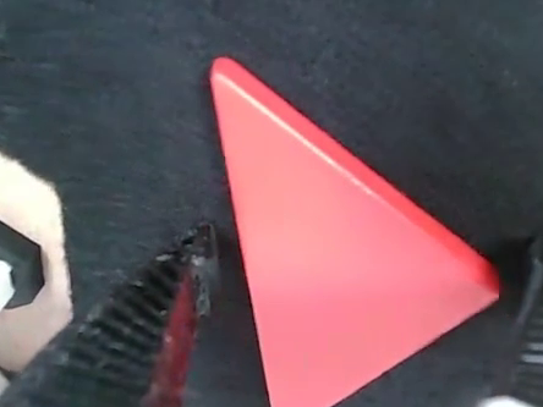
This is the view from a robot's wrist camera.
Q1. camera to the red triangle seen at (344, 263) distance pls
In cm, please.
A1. approx. 11.2 centimetres

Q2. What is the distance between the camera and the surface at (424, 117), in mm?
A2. approx. 98 millimetres

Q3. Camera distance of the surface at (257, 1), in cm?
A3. approx. 8.9 centimetres

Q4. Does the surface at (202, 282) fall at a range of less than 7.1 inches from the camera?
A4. yes

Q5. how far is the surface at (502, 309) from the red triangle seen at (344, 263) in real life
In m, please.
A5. approx. 0.037 metres

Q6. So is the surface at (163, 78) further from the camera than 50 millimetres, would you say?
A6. yes

